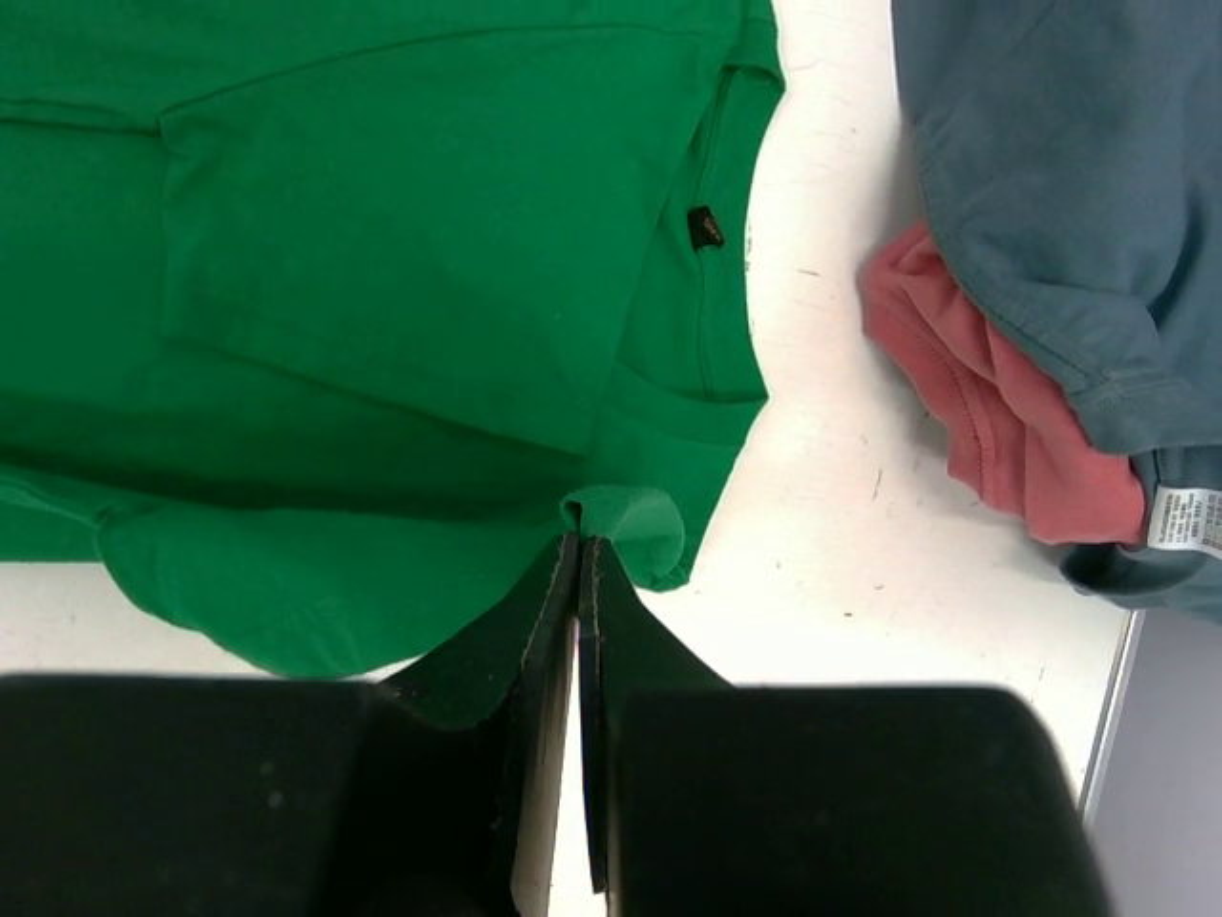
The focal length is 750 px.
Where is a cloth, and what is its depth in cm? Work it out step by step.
Location: (1020, 449)
Endpoints: (867, 268), (1103, 541)
Apparent size = √((1103 − 867)² + (541 − 268)²) = 361 px
True size ≈ 15.6 cm
Distance from the camera = focal length × true size / apparent size = 750 × 15.6 / 361 = 32.4 cm
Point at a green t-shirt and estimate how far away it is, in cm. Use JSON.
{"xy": [375, 310], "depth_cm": 28.6}
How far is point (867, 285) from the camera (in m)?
0.34
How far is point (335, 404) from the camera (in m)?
0.29
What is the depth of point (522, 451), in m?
0.32
